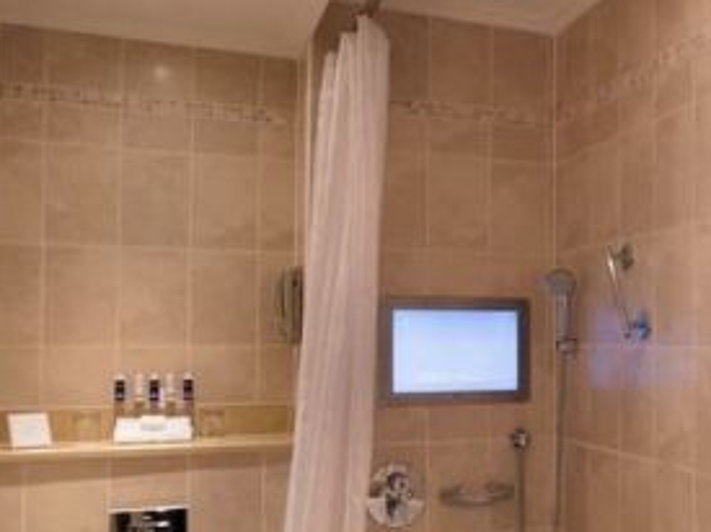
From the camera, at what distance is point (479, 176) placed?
295 centimetres

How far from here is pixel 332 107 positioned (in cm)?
247

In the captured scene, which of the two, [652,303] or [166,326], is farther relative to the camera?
[166,326]

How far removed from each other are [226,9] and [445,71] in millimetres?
701

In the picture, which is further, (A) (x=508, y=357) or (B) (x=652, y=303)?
(A) (x=508, y=357)

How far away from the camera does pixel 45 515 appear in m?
2.77

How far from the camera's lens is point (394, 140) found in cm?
293

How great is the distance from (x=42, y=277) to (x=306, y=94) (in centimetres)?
101

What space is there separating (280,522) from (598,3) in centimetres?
197

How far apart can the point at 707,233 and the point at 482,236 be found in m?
1.01

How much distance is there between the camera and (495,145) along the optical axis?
9.75ft

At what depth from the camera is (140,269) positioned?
3113mm

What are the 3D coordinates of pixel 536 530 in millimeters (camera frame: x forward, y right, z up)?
(2872, 635, -938)

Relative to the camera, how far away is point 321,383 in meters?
2.34

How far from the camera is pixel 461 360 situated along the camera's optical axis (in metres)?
2.88

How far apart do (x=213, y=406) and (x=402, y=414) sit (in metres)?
0.64

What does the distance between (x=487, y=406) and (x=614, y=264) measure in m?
0.73

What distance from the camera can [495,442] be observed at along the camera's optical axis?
2885 mm

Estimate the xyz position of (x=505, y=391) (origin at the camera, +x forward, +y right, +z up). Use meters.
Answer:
(2.88, 0.52, -0.44)

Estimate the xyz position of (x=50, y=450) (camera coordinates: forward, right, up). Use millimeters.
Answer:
(2779, -837, -552)

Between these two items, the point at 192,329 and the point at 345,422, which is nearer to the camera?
the point at 345,422
